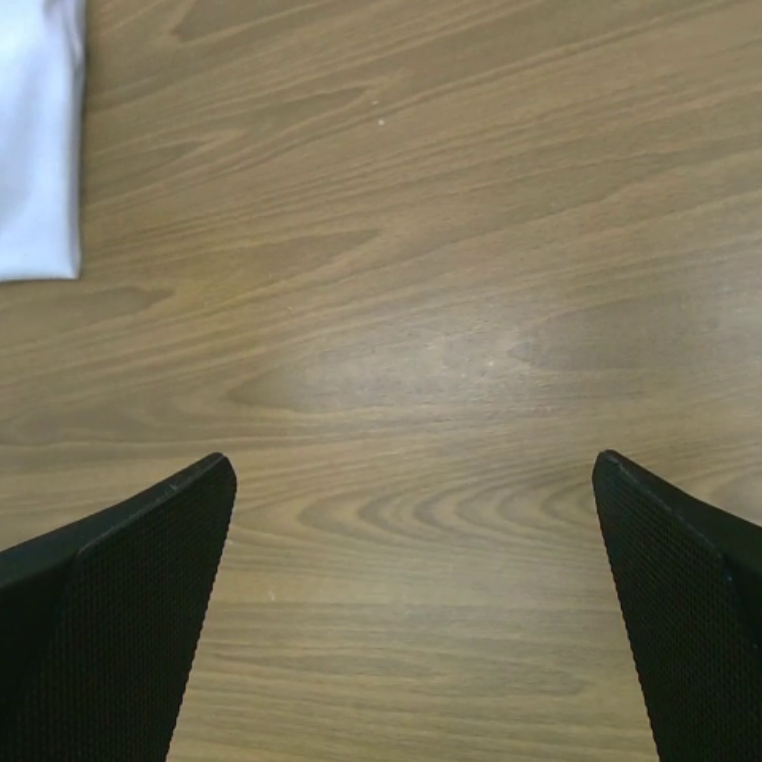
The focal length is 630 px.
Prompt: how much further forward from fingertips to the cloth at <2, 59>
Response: Roughly 12.8 in

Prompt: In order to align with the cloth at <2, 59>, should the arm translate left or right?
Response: Left

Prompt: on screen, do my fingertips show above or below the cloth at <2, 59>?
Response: Below

